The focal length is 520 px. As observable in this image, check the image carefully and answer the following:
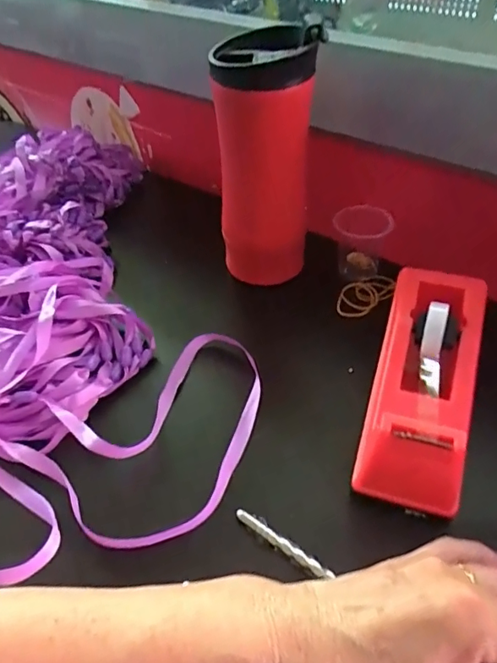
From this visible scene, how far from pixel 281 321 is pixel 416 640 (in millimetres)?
379

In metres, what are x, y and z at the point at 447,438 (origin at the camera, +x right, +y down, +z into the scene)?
(0.102, 0.055, 0.266)

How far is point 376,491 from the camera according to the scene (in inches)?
12.12

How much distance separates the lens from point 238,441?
0.34 m

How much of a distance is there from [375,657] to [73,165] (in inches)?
20.55

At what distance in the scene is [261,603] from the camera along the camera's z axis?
0.23 m

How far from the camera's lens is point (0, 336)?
396mm

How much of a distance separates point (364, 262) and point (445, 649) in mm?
328

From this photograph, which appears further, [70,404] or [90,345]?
[90,345]

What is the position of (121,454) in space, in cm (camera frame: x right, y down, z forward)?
(-8.1, 7.8, 33.1)

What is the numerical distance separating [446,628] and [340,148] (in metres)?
0.37

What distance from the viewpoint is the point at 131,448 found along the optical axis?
333 millimetres

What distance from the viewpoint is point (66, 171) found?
1.827 ft

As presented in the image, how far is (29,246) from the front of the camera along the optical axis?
0.47 meters

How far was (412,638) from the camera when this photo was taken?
0.21m

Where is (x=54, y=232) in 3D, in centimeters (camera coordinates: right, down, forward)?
(-17.8, -9.1, 47.7)

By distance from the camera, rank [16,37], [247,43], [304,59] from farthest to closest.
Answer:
[16,37], [247,43], [304,59]

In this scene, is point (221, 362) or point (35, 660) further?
point (221, 362)

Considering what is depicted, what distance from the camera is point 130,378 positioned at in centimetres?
39.7

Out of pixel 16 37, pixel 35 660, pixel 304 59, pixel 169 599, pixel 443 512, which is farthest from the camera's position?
pixel 16 37

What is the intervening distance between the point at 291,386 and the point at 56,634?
393 millimetres

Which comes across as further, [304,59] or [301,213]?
[301,213]

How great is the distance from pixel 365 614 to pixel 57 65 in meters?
0.67
